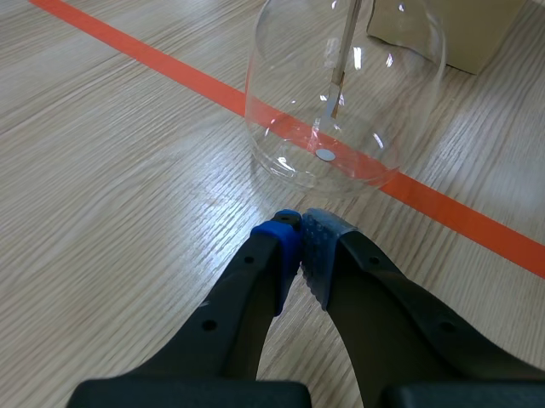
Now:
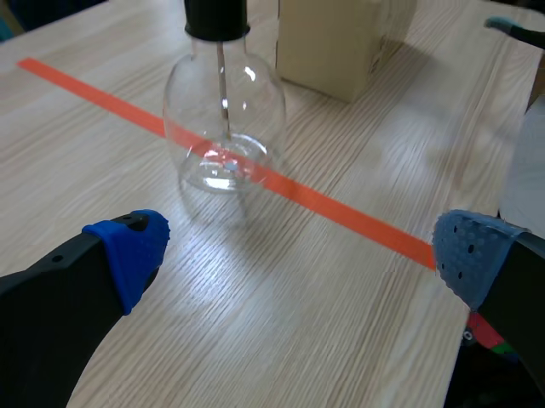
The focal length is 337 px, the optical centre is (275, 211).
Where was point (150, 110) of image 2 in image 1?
[205, 68]
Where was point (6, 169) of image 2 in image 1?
[10, 140]
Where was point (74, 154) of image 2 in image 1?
[104, 123]
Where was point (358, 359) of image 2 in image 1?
out of view
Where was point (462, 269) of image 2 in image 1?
on the gripper
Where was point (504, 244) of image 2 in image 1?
on the gripper
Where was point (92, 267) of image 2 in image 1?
on the gripper
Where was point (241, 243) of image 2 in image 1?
hidden
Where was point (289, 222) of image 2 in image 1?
[423, 246]
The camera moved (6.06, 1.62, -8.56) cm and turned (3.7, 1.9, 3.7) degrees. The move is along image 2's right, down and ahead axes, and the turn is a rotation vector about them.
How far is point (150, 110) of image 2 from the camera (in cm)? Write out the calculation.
In image 1: (205, 68)
Lens distortion: small
With the camera's turn undone = (205, 68) rotated by (-3.7, -1.9, -3.7) degrees = (187, 97)
Shift in x = 187 - 150 = 37 px
Pixels from centre = 187 - 275 = -88 px
Depth = (focal length * move right - pixels from centre * move ahead) / shift = (337 * 6.06 - (-88) * (-8.56)) / 37 = (2042.22 - 753.28) / 37 = 1288.94 / 37 = 34.8 cm
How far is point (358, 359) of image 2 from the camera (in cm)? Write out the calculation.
In image 1: out of view, so can't triangulate
Depth by eye ≈ 19.7 cm
